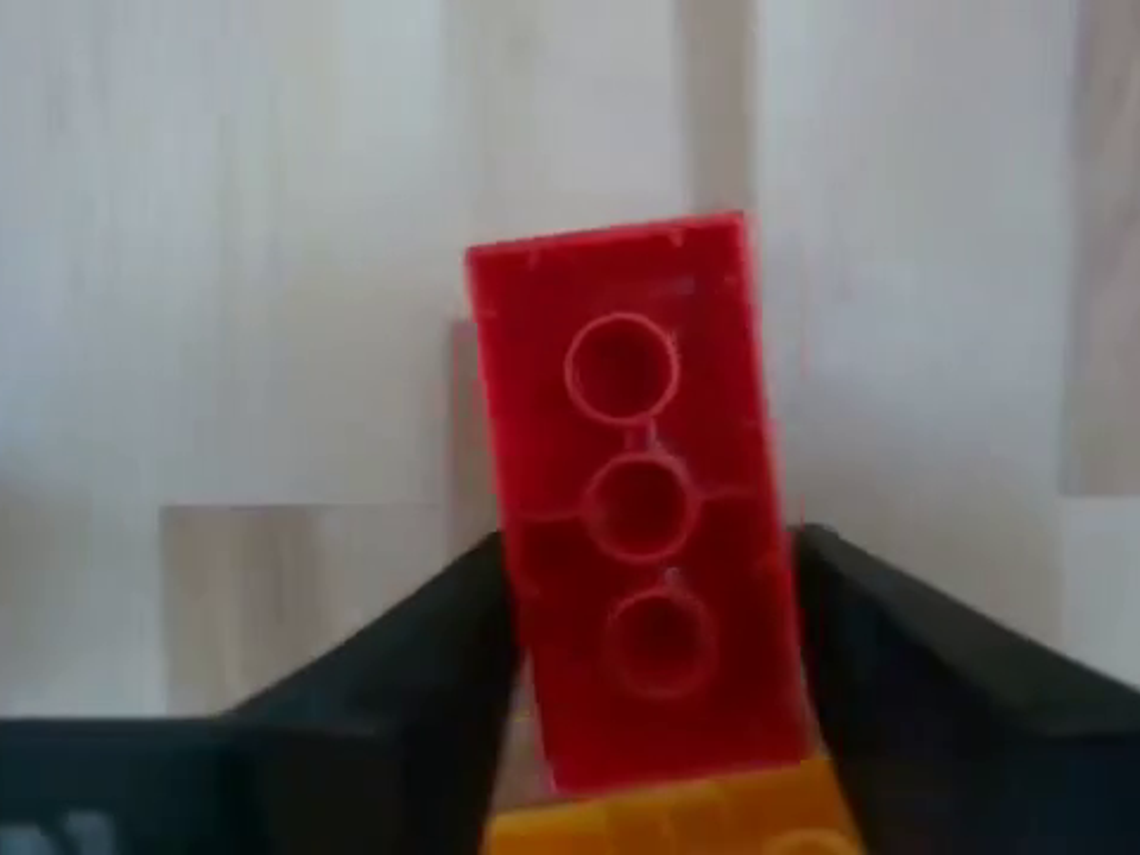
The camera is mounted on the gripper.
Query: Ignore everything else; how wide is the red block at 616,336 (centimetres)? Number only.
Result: 3.0
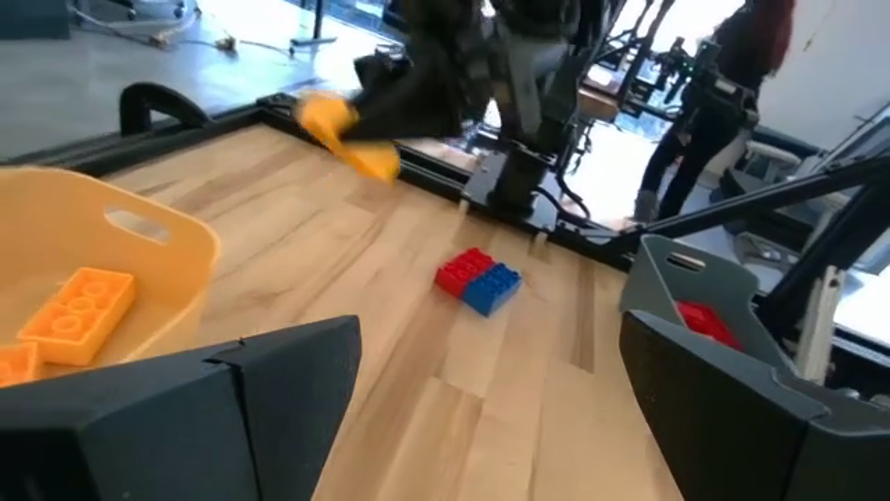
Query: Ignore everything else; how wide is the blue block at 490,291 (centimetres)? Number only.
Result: 3.3
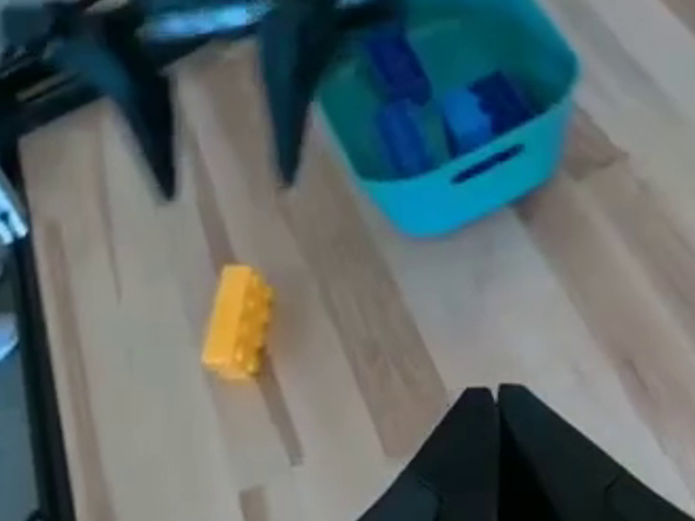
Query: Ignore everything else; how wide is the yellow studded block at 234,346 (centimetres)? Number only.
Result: 3.3
